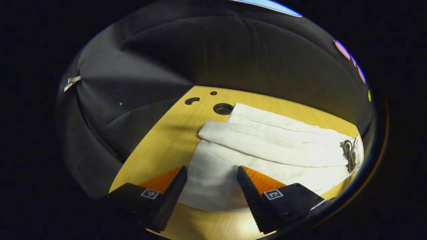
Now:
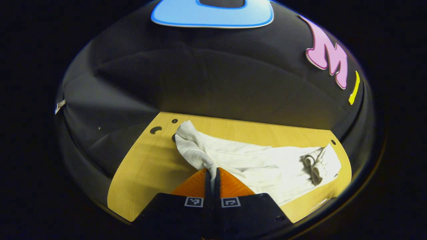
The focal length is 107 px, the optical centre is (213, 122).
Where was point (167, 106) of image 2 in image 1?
[204, 80]
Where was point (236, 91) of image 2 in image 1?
[285, 64]
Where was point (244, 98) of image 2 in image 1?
[292, 74]
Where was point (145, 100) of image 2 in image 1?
[181, 70]
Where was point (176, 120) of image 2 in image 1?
[215, 92]
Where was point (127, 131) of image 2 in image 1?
[154, 108]
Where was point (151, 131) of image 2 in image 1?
[186, 102]
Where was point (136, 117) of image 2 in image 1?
[167, 91]
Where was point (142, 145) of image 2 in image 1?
[174, 118]
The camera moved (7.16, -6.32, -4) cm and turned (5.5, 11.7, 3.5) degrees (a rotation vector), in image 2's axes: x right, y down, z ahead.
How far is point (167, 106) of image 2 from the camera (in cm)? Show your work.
In image 1: (204, 80)
Lens distortion: too large to triangulate
Depth by eye ≈ 36.8 cm
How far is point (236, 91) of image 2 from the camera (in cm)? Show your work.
In image 1: (285, 64)
Lens distortion: too large to triangulate
Depth by eye ≈ 28.5 cm
